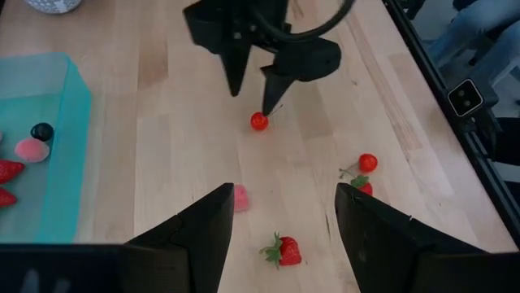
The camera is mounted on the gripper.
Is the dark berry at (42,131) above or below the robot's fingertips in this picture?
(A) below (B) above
B
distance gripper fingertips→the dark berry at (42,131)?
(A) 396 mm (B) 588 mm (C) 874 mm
A
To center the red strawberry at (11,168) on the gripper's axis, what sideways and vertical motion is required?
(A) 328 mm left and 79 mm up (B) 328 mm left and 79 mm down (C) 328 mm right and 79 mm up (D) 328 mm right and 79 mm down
B
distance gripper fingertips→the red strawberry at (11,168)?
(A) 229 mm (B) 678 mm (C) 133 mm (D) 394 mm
D
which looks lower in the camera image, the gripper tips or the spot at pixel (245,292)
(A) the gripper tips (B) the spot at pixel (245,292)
B
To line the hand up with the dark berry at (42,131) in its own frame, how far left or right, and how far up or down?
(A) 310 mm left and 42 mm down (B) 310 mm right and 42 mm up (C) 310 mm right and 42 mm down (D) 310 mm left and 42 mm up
A
